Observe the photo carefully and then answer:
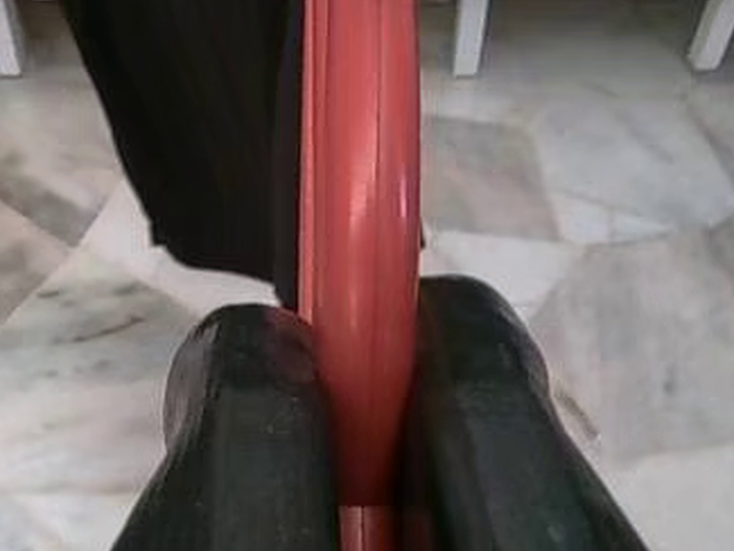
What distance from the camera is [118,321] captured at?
3.398 feet

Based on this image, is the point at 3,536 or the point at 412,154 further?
the point at 3,536

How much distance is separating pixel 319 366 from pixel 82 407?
0.930m

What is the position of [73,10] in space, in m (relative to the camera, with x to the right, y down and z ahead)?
(-0.222, -0.201, 0.672)

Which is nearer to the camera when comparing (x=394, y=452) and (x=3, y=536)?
(x=394, y=452)

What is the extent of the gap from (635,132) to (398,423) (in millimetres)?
1337

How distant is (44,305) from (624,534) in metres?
1.057

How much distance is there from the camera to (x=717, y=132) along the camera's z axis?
4.432 feet

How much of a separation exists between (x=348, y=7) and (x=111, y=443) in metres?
0.899

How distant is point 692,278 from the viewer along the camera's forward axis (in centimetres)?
114.4

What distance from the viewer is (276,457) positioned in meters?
0.068

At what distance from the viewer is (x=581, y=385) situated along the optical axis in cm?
101.9

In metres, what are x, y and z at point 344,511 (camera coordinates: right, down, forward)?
(-0.002, 0.020, 0.078)

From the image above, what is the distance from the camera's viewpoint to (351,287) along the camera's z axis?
0.079 meters

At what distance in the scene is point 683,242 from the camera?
3.898ft

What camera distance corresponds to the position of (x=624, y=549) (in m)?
0.064

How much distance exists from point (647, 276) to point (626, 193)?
15.7 cm

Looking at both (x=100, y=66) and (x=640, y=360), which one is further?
(x=640, y=360)

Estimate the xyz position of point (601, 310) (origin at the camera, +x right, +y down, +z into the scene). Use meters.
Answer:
(0.273, 0.041, 1.097)

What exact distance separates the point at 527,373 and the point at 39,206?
117.9 centimetres

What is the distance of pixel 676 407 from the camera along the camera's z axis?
3.301 feet

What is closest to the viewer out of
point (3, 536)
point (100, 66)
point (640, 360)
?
point (100, 66)

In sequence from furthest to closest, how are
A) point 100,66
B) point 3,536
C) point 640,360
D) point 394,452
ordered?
point 640,360, point 3,536, point 100,66, point 394,452
